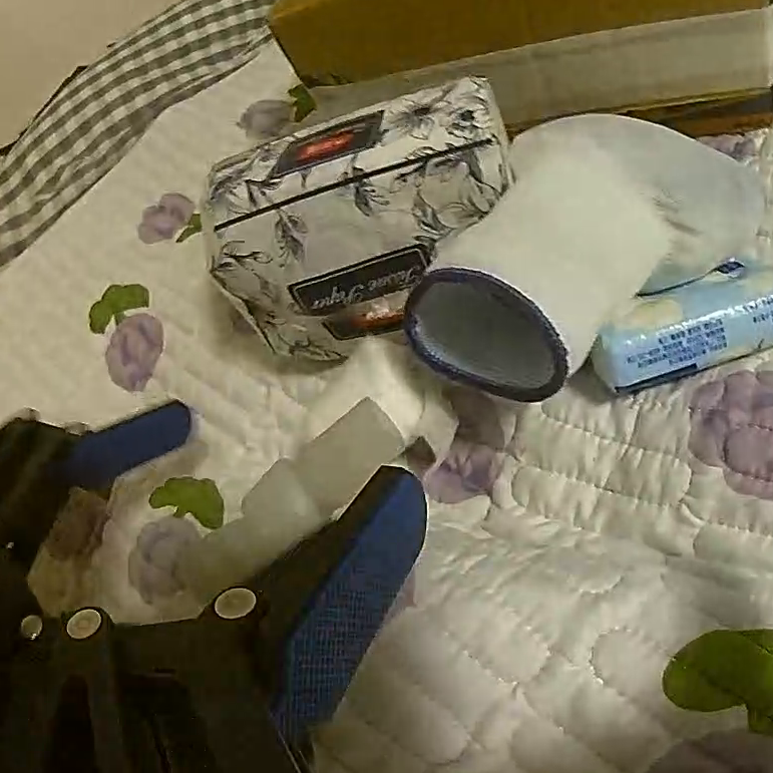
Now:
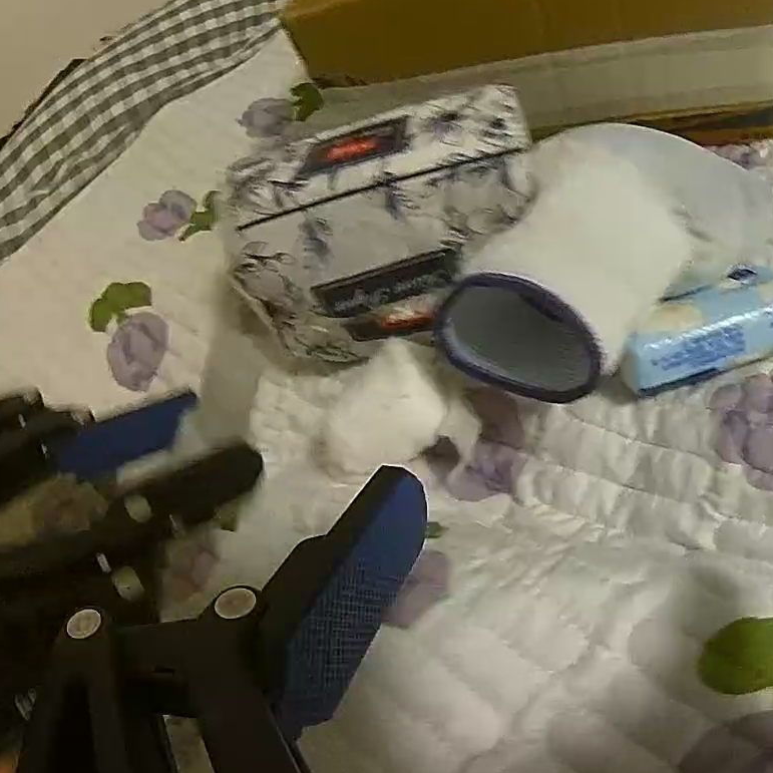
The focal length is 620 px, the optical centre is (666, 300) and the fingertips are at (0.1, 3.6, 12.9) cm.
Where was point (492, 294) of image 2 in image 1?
[457, 289]
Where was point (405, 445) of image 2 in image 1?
[385, 444]
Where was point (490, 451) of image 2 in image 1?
[469, 452]
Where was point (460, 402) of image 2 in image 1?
[436, 401]
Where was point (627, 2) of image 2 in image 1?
out of view
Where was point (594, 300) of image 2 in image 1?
[561, 295]
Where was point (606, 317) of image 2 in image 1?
[574, 312]
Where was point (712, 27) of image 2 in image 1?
[697, 13]
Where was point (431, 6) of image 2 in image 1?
[412, 0]
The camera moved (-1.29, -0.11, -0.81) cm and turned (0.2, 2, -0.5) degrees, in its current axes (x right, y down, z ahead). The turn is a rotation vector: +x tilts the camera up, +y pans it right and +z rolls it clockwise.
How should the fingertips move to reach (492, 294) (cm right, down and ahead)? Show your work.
Same point in image 1: (457, 289)
Lens distortion: small
With the camera's turn undone = (457, 289) rotated by (-0.2, -2, 0.5) degrees = (433, 289)
Parallax in x = 433 - 492 = -59 px
Pixels from centre = 433 - 666 = -233 px
Depth = (focal length * move right - pixels from centre * move ahead) / parallax = (620 * (-1.29) - (-233) * (-0.81)) / (-59) = (-799.8 - 188.73) / (-59) = -988.53 / (-59) = 16.8 cm
Right of the camera = (x - centre x) * depth / focal length = (492 - 666) * 16.8 / 620 = -4.7 cm
Down from the camera = (y - centre y) * depth / focal length = (294 - 300) * 16.8 / 620 = -0.2 cm
Offset = (right, down, depth) - fingertips = (-4.7, -0.2, 16.8) - (0.1, 3.6, 12.9) = (-4.8, -3.8, 3.9) cm
Between the fingers? no
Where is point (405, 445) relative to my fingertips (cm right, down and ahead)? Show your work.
Same point in image 1: (385, 444)
Lens distortion: too large to triangulate
Estimated depth ~ 18.6 cm
Right of the camera ~ -8.5 cm
Down from the camera ~ 4.7 cm
Offset = (right, down, depth) - fingertips = (-8.5, 4.7, 18.6) - (0.1, 3.6, 12.9) = (-8.6, 1.1, 5.7) cm
Between the fingers? no
